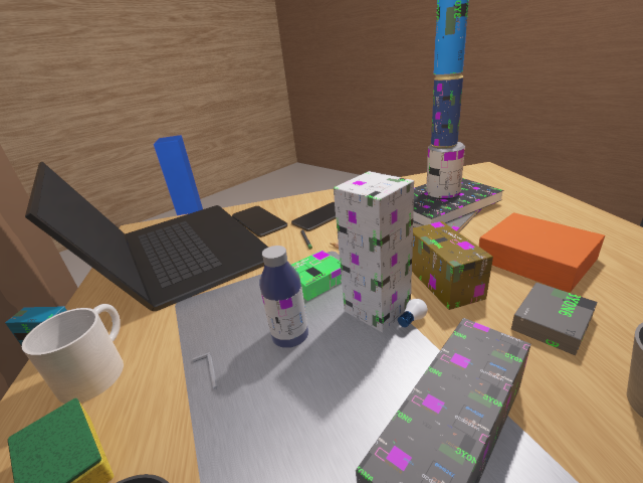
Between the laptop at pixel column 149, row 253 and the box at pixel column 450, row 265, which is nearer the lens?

The closer one is the box.

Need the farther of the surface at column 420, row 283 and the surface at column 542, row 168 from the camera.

The surface at column 542, row 168 is farther.

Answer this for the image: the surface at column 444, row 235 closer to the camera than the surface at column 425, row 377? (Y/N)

N

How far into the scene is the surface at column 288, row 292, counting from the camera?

44.0 centimetres, roughly.

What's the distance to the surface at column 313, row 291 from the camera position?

Its depth is about 56.5 centimetres.

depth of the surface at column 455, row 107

Its depth is about 68.1 centimetres.

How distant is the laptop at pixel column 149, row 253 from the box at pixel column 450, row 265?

They're about 59.6 centimetres apart.

